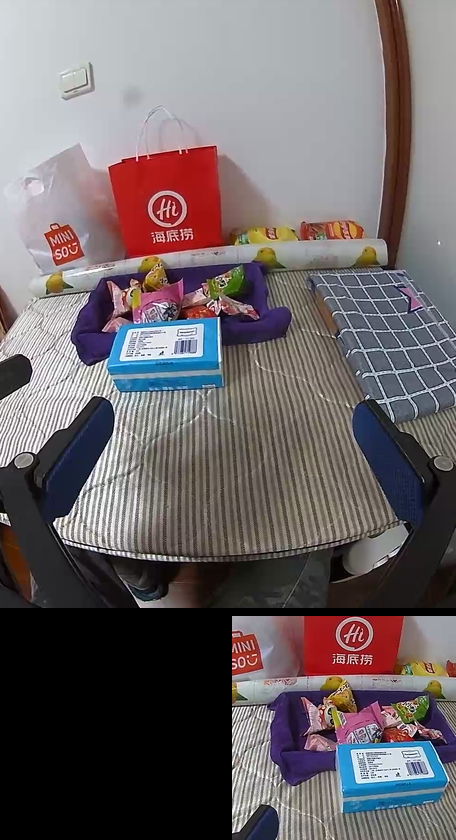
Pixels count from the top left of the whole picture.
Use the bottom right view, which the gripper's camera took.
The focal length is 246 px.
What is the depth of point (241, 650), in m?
0.458
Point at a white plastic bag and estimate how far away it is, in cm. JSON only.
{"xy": [239, 626], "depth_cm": 41.5}
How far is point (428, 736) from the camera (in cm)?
44.7
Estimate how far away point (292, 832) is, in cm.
30.7
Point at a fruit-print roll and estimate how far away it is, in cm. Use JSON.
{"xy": [384, 683], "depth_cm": 56.2}
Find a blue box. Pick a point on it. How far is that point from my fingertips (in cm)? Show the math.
Where the fingertips would meet: at (373, 803), depth: about 13.1 cm
Blue box: at (392, 775), depth: about 33.5 cm
Forward = object depth - fingertip depth = 33.5 - 13.1 = 20.4 cm
Right of the fingertips: about 2.6 cm
Down from the fingertips: about 1.6 cm
Straight-line distance = sqrt(forward^2 + right^2 + down^2) = sqrt(20.4^2 + 2.6^2 + 1.6^2) = 20.6 cm
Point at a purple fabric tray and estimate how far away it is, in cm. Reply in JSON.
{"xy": [288, 757], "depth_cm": 36.7}
